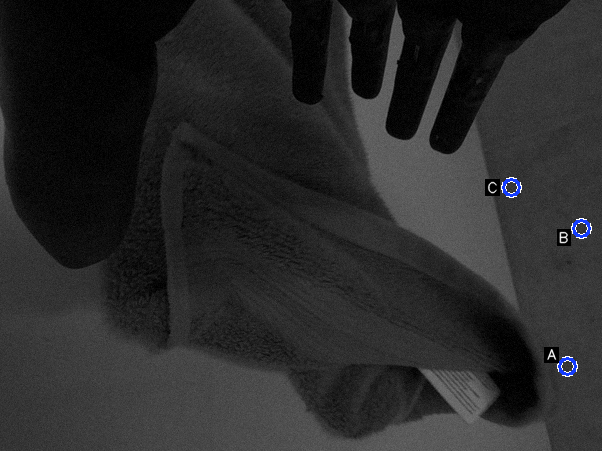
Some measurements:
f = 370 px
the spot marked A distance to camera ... 514 mm
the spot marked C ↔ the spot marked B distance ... 116 mm
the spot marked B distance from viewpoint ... 525 mm
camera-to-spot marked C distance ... 599 mm
